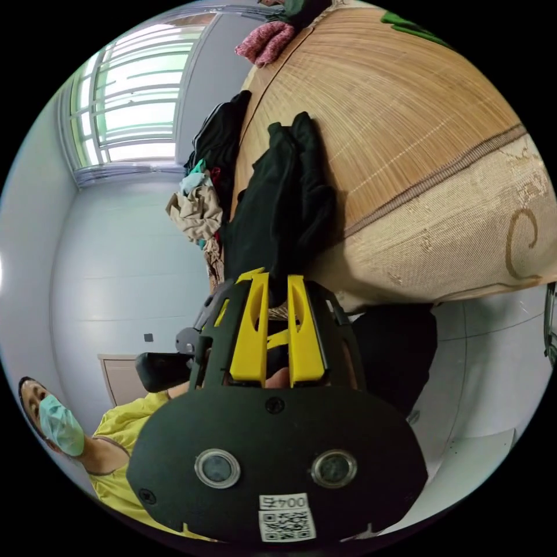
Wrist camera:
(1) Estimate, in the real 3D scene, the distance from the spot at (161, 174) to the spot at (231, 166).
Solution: I'd say 97.3 inches.
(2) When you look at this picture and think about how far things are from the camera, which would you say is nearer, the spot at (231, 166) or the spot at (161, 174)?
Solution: the spot at (231, 166)
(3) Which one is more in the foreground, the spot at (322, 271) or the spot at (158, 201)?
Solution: The spot at (322, 271), it seems.
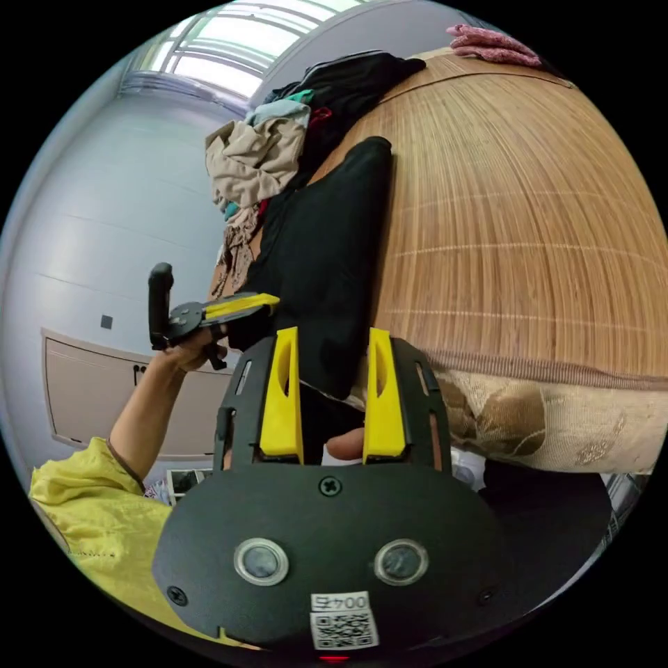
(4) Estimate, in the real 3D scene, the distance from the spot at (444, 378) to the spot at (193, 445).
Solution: I'd say 96.1 inches.
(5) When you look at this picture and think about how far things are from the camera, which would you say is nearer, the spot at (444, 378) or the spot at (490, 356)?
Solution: the spot at (490, 356)
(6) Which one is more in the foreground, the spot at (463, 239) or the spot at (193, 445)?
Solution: The spot at (463, 239), it seems.
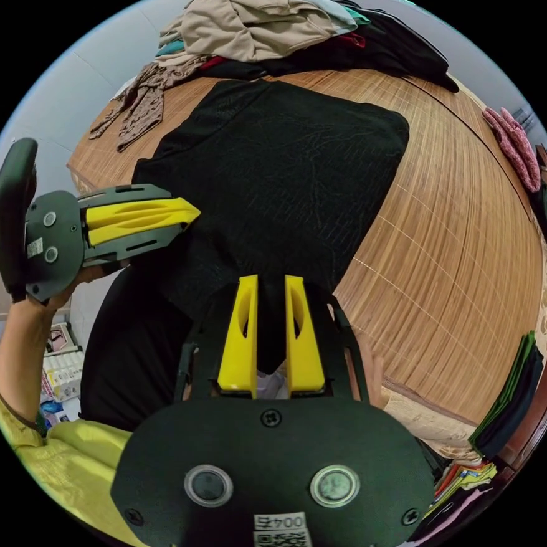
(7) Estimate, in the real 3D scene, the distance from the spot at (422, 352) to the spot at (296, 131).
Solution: I'd say 14.3 inches.
